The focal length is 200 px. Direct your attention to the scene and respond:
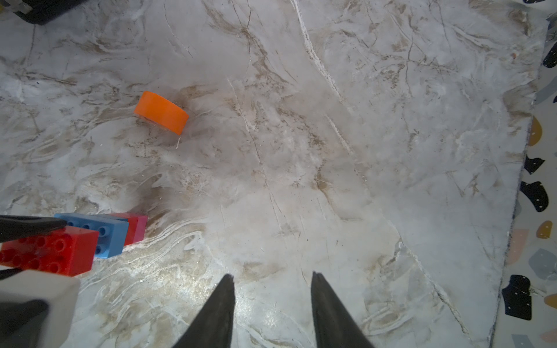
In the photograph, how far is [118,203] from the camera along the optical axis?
0.273 meters

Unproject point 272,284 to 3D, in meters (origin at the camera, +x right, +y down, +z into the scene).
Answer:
(-0.003, 0.141, 0.263)

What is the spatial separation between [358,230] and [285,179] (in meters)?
0.122

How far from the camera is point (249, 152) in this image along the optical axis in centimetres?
28.6

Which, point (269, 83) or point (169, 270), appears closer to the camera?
point (169, 270)

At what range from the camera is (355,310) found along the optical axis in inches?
10.28

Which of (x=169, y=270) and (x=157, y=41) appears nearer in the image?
(x=169, y=270)

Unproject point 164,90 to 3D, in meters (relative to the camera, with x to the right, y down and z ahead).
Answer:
(-0.165, -0.115, 0.296)

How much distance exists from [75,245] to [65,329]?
0.267 ft

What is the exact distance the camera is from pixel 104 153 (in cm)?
28.2

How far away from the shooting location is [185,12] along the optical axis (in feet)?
1.030

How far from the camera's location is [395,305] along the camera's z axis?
0.862 ft

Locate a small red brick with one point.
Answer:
[132, 230]

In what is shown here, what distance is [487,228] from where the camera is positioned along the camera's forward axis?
0.278 metres

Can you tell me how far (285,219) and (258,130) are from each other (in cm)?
12.8

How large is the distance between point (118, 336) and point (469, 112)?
0.577 meters

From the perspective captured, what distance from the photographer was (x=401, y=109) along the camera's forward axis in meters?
0.299

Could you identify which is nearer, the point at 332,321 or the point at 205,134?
the point at 332,321
